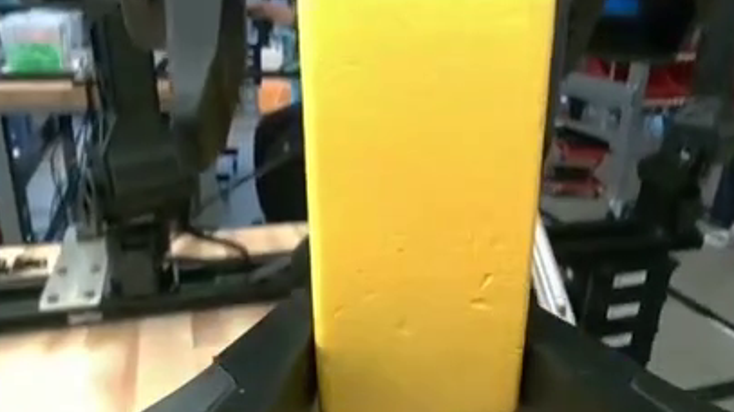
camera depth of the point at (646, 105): 2.646 meters
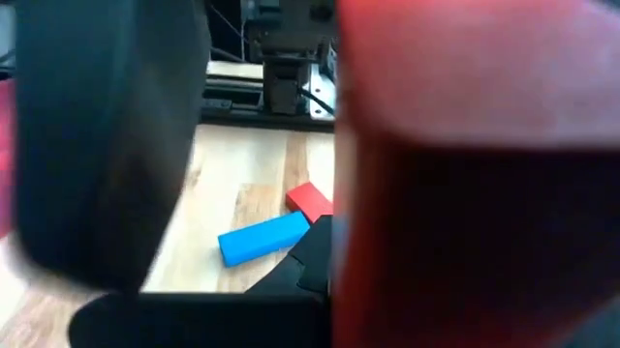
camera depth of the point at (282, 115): 0.396 meters
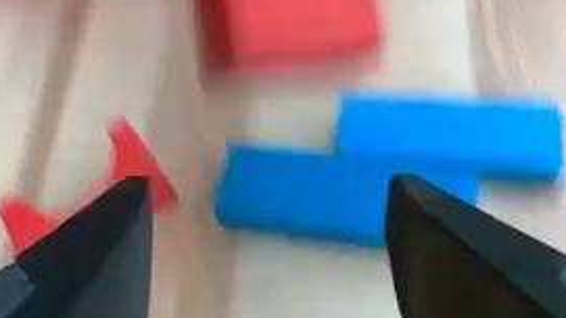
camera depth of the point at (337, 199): 0.242 meters
